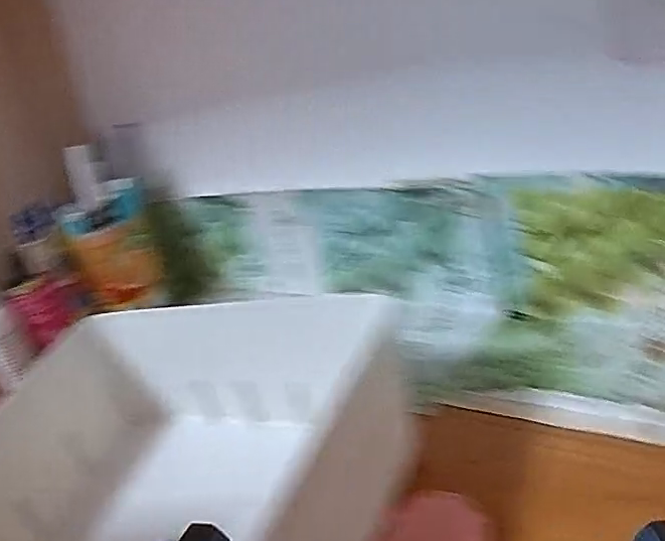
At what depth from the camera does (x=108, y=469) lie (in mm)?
395

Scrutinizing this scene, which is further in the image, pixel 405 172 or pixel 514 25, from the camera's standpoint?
pixel 405 172

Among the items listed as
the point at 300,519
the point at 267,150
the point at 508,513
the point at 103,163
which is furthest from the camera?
the point at 103,163

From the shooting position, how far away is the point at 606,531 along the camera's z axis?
238mm

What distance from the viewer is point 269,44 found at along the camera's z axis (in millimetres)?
436

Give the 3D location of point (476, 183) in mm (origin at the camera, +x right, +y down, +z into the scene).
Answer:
(90, -56, 384)

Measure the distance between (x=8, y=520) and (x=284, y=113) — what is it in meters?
0.339

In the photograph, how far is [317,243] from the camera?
0.500m

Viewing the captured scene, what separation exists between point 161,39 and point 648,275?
1.392 feet

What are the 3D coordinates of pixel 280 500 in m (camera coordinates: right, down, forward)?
(-0.019, 0.077, 0.201)

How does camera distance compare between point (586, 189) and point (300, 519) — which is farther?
point (586, 189)

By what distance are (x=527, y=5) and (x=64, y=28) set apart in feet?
1.542

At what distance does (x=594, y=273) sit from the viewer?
0.363 meters

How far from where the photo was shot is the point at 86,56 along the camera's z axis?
56.7 cm

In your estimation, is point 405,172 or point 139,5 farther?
point 139,5

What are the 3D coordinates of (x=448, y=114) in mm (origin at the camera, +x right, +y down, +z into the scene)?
(69, -99, 376)

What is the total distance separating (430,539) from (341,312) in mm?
123

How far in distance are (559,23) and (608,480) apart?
24.3cm

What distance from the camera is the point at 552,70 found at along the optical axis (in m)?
0.321

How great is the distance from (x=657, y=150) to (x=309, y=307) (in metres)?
0.209

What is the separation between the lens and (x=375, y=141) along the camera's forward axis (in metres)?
0.419

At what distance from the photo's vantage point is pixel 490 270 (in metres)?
0.411

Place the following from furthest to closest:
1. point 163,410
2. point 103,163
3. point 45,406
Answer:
point 103,163 → point 163,410 → point 45,406
